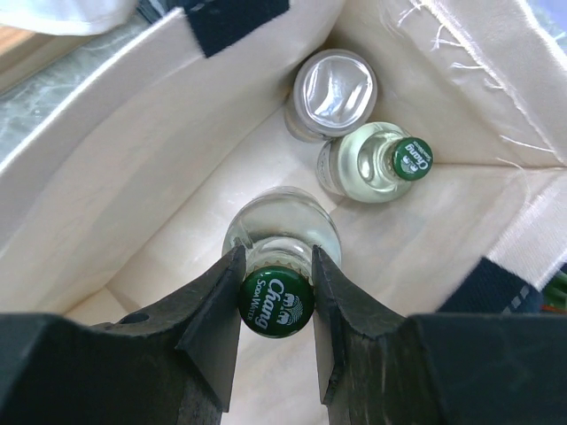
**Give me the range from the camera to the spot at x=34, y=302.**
Roughly 8.4 inches.

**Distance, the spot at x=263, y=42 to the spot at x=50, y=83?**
Somewhere around 11.5 inches.

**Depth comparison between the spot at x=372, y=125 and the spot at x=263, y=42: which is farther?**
The spot at x=372, y=125 lies farther out.

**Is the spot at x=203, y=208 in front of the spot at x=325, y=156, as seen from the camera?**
No

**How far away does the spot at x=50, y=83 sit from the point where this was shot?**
13.4 inches from the camera.

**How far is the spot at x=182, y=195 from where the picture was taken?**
13.3 inches from the camera.

